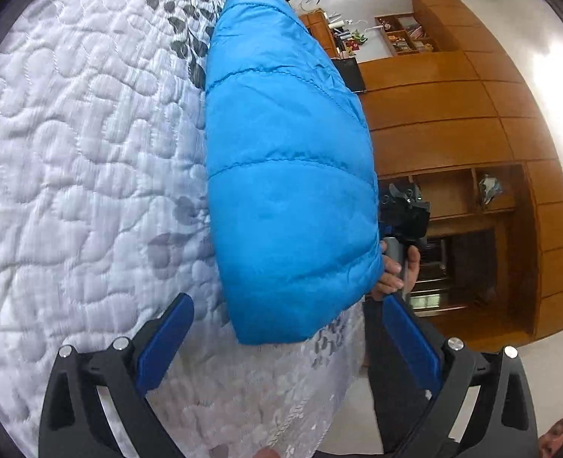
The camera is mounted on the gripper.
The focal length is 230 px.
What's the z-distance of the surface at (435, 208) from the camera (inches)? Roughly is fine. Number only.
61

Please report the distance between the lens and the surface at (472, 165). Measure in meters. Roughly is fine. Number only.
1.17

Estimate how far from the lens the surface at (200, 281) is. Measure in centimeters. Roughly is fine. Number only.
13

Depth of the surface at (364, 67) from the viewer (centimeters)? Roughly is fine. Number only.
152

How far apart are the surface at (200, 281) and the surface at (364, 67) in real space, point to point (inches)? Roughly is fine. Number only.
83

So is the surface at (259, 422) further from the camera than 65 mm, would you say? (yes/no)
Yes

